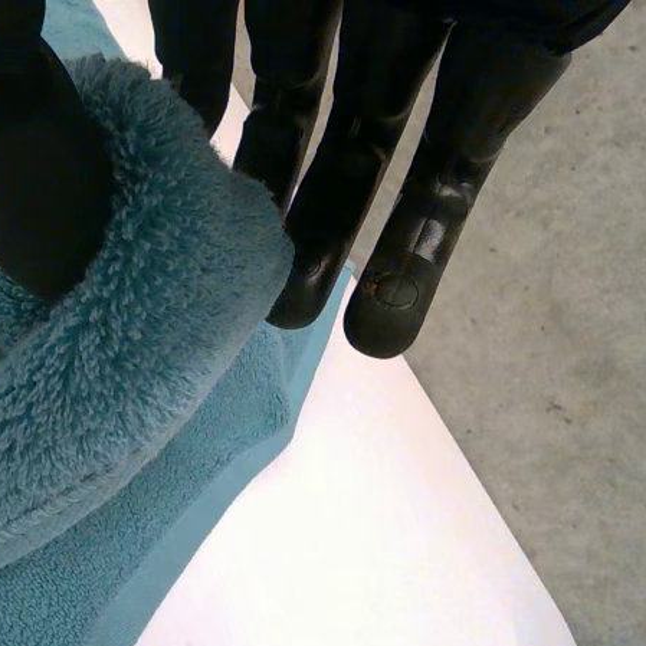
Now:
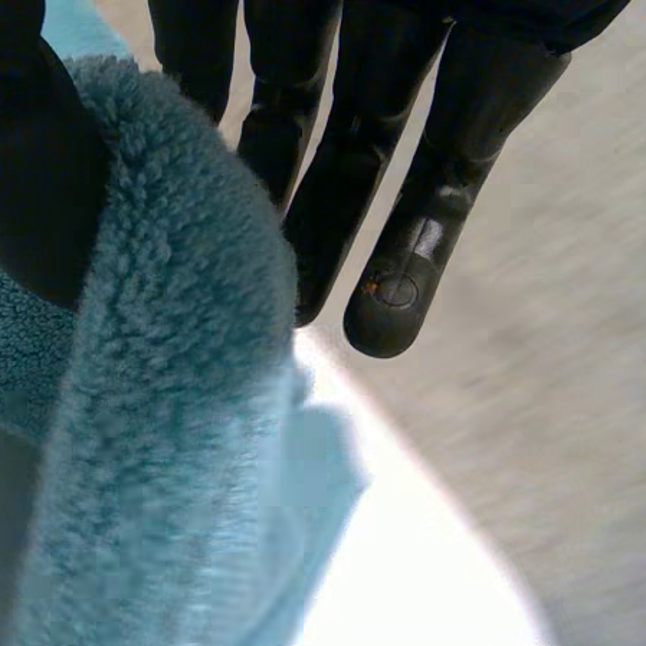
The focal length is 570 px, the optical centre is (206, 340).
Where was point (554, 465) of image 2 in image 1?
[624, 507]
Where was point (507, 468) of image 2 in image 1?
[571, 500]
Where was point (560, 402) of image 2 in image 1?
[644, 445]
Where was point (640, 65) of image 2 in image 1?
out of view
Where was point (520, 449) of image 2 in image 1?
[589, 484]
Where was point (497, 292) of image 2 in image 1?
[598, 322]
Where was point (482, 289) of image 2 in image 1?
[583, 316]
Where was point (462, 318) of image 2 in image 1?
[555, 342]
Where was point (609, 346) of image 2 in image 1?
out of view
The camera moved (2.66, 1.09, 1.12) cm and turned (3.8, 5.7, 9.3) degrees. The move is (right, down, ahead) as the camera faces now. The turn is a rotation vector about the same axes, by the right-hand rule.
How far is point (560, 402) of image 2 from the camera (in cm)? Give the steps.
Same point in image 1: (644, 445)
Lens distortion: too large to triangulate
Estimated depth ≈ 57.6 cm
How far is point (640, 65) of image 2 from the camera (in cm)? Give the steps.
Same point in image 1: out of view, so can't triangulate
Estimated depth ≈ 50.9 cm
